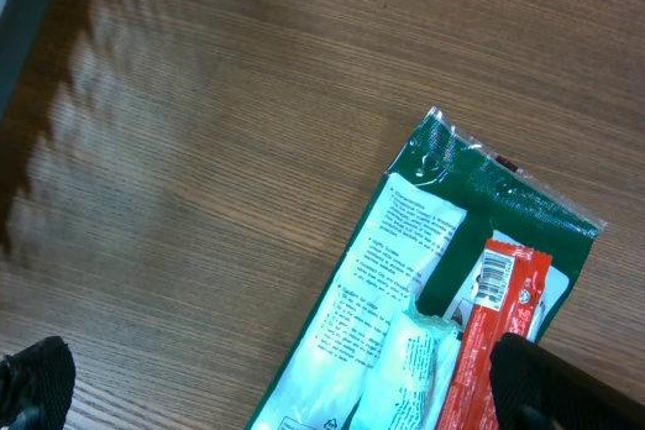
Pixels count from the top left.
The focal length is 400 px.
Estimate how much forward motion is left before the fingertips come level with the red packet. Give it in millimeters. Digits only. 115
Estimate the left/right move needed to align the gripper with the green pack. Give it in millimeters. right: 109
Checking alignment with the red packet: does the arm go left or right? right
